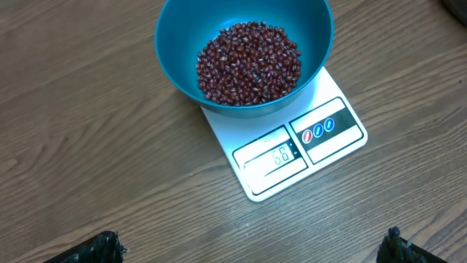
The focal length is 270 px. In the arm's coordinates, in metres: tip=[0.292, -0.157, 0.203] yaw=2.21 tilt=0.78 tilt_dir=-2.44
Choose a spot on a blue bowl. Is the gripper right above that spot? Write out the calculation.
Blue bowl: at (177, 42)
Going straight down, the gripper lands at: (264, 243)
Gap right in the image ≈ -0.089 m
Gap up in the image ≈ 0.198 m
Image right, in the arm's axes = (cos(yaw), sin(yaw)) = (cos(2.21), sin(2.21)) = (-0.597, 0.803)
Image up, in the arm's axes = (-sin(yaw), cos(yaw)) = (-0.803, -0.597)
Move = gap right × image right + gap up × image up = -0.089 × (-0.597, 0.803) + 0.198 × (-0.803, -0.597) = (-0.106, -0.190) m
Goal = tip + move = (0.292, -0.157) + (-0.106, -0.190) = (0.186, -0.347) m
Length of the move = √((-0.106)² + (-0.190)²) = 0.218 m
Lined up (within 0.02 m)? 0.218 ≥ 0.02, so no
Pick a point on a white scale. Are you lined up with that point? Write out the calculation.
White scale: at (320, 137)
Going straight down, the gripper lands at: (264, 243)
Gap right in the image ≈ 0.063 m
Gap up in the image ≈ 0.113 m
Image right, in the arm's axes = (cos(yaw), sin(yaw)) = (cos(2.21), sin(2.21)) = (-0.597, 0.803)
Image up, in the arm's axes = (-sin(yaw), cos(yaw)) = (-0.803, -0.597)
Move = gap right × image right + gap up × image up = 0.063 × (-0.597, 0.803) + 0.113 × (-0.803, -0.597) = (-0.128, -0.017) m
Goal = tip + move = (0.292, -0.157) + (-0.128, -0.017) = (0.164, -0.174) m
Length of the move = √((-0.128)² + (-0.017)²) = 0.129 m
Lined up (within 0.02 m)? 0.129 ≥ 0.02, so no
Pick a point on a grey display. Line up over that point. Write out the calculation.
Grey display: at (273, 155)
Going straight down, the gripper lands at: (264, 243)
Gap right in the image ≈ 0.009 m
Gap up in the image ≈ 0.093 m
Image right, in the arm's axes = (cos(yaw), sin(yaw)) = (cos(2.21), sin(2.21)) = (-0.597, 0.803)
Image up, in the arm's axes = (-sin(yaw), cos(yaw)) = (-0.803, -0.597)
Move = gap right × image right + gap up × image up = 0.009 × (-0.597, 0.803) + 0.093 × (-0.803, -0.597) = (-0.080, -0.048) m
Goal = tip + move = (0.292, -0.157) + (-0.080, -0.048) = (0.212, -0.205) m
Length of the move = √((-0.080)² + (-0.048)²) = 0.093 m
Lined up before moving (within 0.02 m)? 0.093 ≥ 0.02, so no
